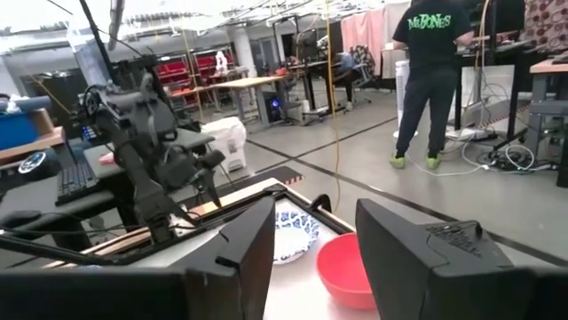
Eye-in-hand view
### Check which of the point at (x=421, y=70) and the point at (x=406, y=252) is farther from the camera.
The point at (x=421, y=70)

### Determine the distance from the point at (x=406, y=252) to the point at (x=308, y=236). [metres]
0.65 m

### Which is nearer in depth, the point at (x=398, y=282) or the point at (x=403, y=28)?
The point at (x=398, y=282)

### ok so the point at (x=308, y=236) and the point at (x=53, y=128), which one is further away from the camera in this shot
The point at (x=53, y=128)

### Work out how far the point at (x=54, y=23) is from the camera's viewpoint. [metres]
4.04 m

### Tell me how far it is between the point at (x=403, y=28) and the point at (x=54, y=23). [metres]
4.63 m

